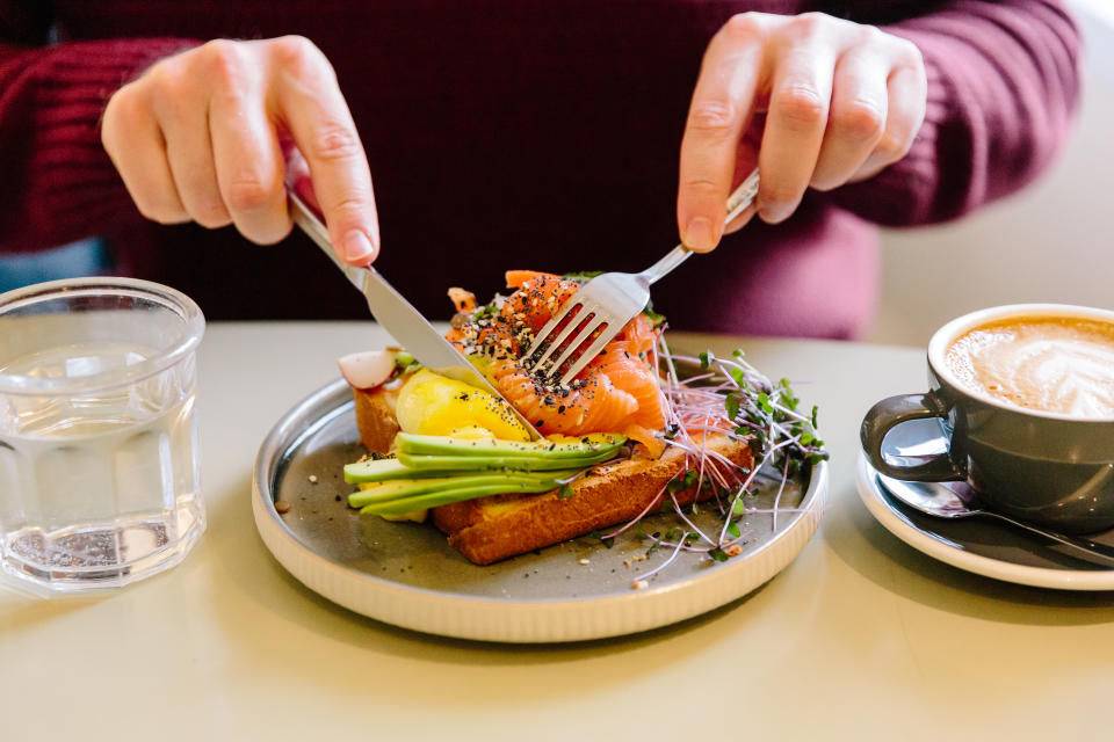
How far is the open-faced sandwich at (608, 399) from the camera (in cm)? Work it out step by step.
Endpoints: (360, 436), (813, 423)
True size ≈ 18.0 cm
Size in the image = sqrt((813 - 360)^2 + (436 - 423)^2) = 453 px
Focal length ≈ 1780 px
Depth = focal length * true size / size in the image = 1780 * 18.0 / 453 = 70.7 cm
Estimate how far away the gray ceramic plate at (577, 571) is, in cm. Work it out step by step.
Endpoints: (252, 474), (790, 564)
True size ≈ 20.4 cm
Size in the image = sqrt((790 - 252)^2 + (564 - 474)^2) = 545 px
Depth = focal length * true size / size in the image = 1780 * 20.4 / 545 = 66.6 cm
